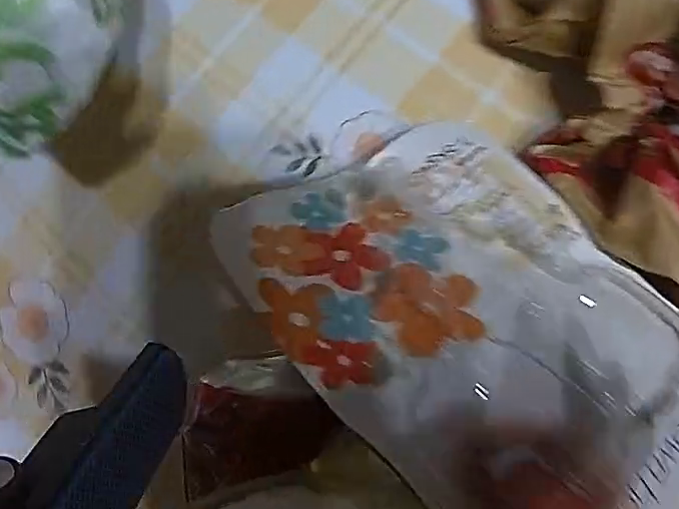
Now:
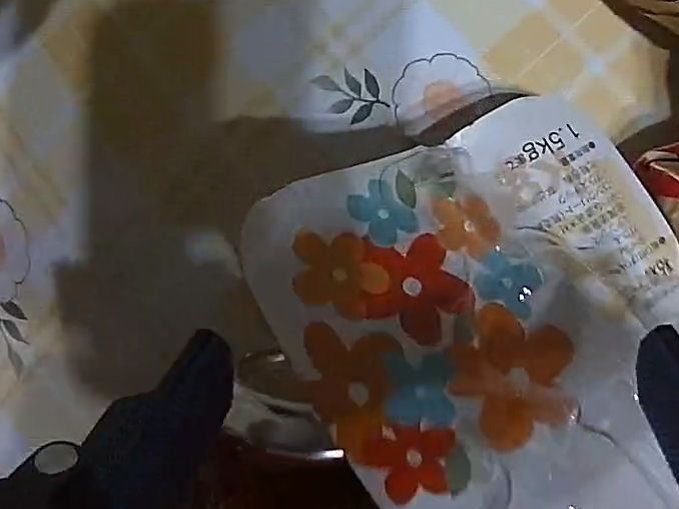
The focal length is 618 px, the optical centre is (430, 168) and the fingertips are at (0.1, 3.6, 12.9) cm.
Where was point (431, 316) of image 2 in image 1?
[356, 272]
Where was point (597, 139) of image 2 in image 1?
[487, 144]
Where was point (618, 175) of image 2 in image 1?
[507, 166]
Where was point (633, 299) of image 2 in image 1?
[533, 253]
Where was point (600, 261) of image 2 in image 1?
[500, 229]
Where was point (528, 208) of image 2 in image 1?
[435, 201]
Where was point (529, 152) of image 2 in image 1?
[432, 162]
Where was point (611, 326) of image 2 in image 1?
[511, 271]
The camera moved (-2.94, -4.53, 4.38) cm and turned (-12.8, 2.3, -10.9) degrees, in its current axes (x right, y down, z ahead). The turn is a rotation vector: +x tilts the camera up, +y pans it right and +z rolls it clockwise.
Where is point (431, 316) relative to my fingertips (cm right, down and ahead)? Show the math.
In image 1: (356, 272)
Lens distortion: small
Corrected for the turn = (356, 272) rotated by (12.8, -2.3, 10.9) degrees = (326, 116)
Shift in y = 116 - 316 = -200 px
Pixels from centre = 116 - 168 = -52 px
Depth = (focal length * move down - pixels from centre * move ahead) / shift = (618 * (-4.53) - (-52) * 4.38) / (-200) = (-2799.54 - (-227.76)) / (-200) = -2571.78 / (-200) = 12.9 cm
Right of the camera = (x - centre x) * depth / focal length = (431 - 430) * 12.9 / 618 = 0.0 cm
Down from the camera = (y - centre y) * depth / focal length = (316 - 168) * 12.9 / 618 = 3.1 cm
From the fingertips = (right, down, depth) - fingertips = (0.0, 3.1, 12.9) - (0.1, 3.6, 12.9) = (-0.1, -0.5, 0.0) cm
Between the fingers? yes
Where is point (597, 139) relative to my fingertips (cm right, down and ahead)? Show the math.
In image 1: (487, 144)
Lens distortion: small
Corrected for the turn = (487, 144) rotated by (12.8, -2.3, 10.9) degrees = (481, 13)
Shift in y = 13 - 139 = -126 px
Pixels from centre = 13 - 168 = -155 px
Depth = (focal length * move down - pixels from centre * move ahead) / shift = (618 * (-4.53) - (-155) * 4.38) / (-126) = (-2799.54 - (-678.9)) / (-126) = -2120.64 / (-126) = 16.8 cm
Right of the camera: about 4.7 cm
Down from the camera: about -0.8 cm
From the fingertips = (right, down, depth) - fingertips = (4.7, -0.8, 16.8) - (0.1, 3.6, 12.9) = (4.6, -4.4, 3.9) cm
Between the fingers? no
